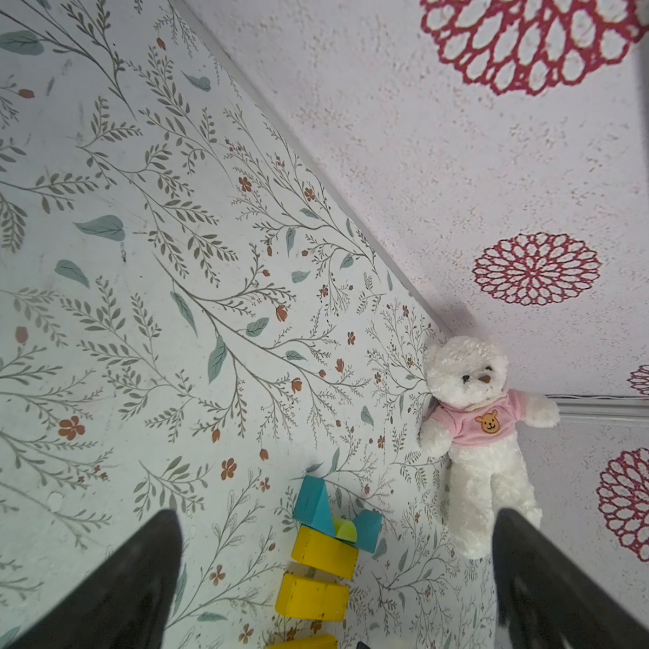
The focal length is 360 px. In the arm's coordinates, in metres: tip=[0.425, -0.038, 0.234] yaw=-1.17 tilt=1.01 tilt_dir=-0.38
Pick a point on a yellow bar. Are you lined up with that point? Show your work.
Yellow bar: at (318, 550)
Going straight down, the gripper lands at: (86, 444)
Error right in the picture ≈ 0.206 m
Error up in the picture ≈ -0.117 m
Picture right, in the arm's axes = (cos(yaw), sin(yaw)) = (cos(-1.17), sin(-1.17)) = (0.390, -0.921)
Picture up, in the arm's axes = (-sin(yaw), cos(yaw)) = (0.921, 0.390)
Move = error right × picture right + error up × picture up = 0.206 × (0.390, -0.921) + (-0.117) × (0.921, 0.390) = (-0.027, -0.235) m
New position = tip + move = (0.425, -0.038) + (-0.027, -0.235) = (0.398, -0.273) m
Distance to move = √((-0.027)² + (-0.235)²) = 0.237 m
Lined up (within 0.02 m)? 0.237 ≥ 0.02, so no
